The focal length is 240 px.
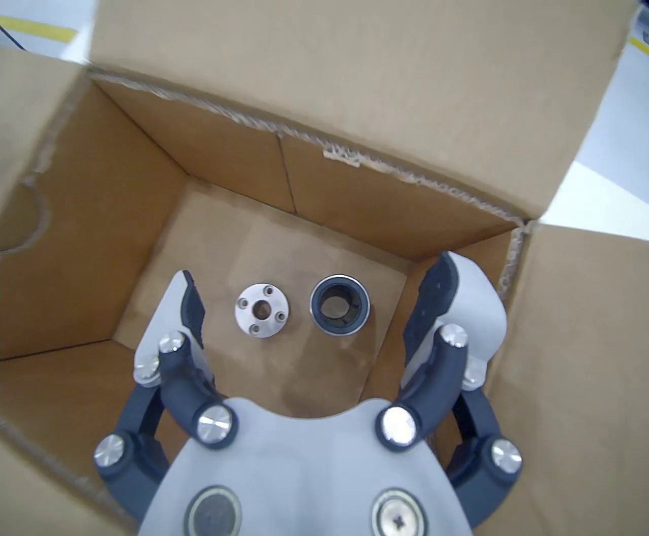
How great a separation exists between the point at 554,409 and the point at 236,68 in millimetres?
228

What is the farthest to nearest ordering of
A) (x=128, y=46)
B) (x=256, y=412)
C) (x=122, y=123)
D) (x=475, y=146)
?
(x=122, y=123), (x=128, y=46), (x=475, y=146), (x=256, y=412)

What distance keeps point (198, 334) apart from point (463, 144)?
149 mm

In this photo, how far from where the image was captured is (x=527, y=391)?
9.9 centimetres

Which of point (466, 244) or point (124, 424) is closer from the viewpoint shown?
point (124, 424)

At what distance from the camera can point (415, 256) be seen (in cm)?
24.7

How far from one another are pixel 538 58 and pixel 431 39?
0.051m

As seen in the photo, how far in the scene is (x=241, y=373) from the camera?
0.863ft

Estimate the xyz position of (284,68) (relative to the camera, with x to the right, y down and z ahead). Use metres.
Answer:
(-0.015, -0.101, 0.125)

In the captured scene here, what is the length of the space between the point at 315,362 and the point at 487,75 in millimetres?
266

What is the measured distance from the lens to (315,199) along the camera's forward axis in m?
0.220

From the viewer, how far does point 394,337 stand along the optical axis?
23.8 cm

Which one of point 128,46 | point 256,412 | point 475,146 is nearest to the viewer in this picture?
point 256,412

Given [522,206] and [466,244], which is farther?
[466,244]

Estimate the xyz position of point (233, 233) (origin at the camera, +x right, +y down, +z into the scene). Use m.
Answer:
(-0.095, -0.029, 0.288)

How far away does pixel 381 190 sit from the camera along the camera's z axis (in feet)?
0.499

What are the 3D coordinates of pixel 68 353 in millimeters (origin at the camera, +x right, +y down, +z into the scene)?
(-224, 88, 208)

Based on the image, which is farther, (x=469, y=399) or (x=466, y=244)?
(x=466, y=244)

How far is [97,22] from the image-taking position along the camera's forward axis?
0.140 meters

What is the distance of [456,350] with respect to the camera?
0.068 meters

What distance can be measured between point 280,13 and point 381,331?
10.66 inches

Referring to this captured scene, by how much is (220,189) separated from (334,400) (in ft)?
0.912

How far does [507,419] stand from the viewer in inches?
3.93
